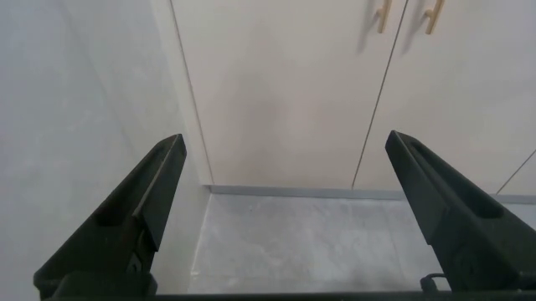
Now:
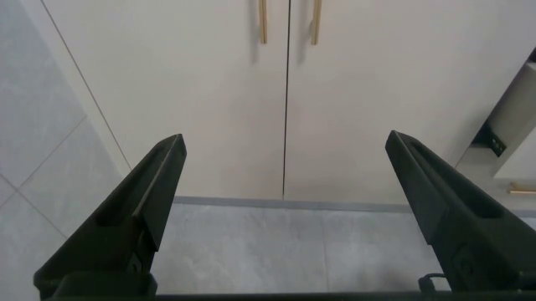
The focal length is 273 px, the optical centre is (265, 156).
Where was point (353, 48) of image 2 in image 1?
[459, 39]
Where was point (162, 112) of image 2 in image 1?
[256, 100]
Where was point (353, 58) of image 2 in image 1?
[455, 49]
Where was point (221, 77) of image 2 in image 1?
[325, 66]
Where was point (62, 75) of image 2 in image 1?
[167, 63]
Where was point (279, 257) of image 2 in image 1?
[348, 244]
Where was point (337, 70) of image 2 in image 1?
[438, 60]
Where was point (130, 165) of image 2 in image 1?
[209, 155]
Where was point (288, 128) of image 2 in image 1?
[376, 117]
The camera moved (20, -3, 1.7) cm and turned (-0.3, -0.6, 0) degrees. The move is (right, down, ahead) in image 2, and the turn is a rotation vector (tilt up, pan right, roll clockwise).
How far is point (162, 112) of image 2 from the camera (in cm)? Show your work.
In image 1: (256, 100)
Lens distortion: small
Without the rotation = (256, 100) rotated by (0.3, 0.6, 0) degrees = (259, 99)
Disparity in x = 259 − 162 = 97 px
Pixels from centre = 259 − 265 = -6 px
Depth = (focal length × move right − pixels from centre × move ahead) ÷ disparity = (273 × 20 − (-6) × 1.7) ÷ 97 = (5460 − (-10.2)) ÷ 97 = 5470.2 ÷ 97 = 56.4 cm
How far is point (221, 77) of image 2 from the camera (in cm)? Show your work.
In image 1: (325, 66)
Lens distortion: small
Without the rotation = (325, 66) rotated by (0.3, 0.6, 0) degrees = (328, 64)
Disparity in x = 328 − 221 = 107 px
Pixels from centre = 328 − 265 = 63 px
Depth = (focal length × move right − pixels from centre × move ahead) ÷ disparity = (273 × 20 − 63 × 1.7) ÷ 107 = (5460 − 107.1) ÷ 107 = 5352.9 ÷ 107 = 50.0 cm
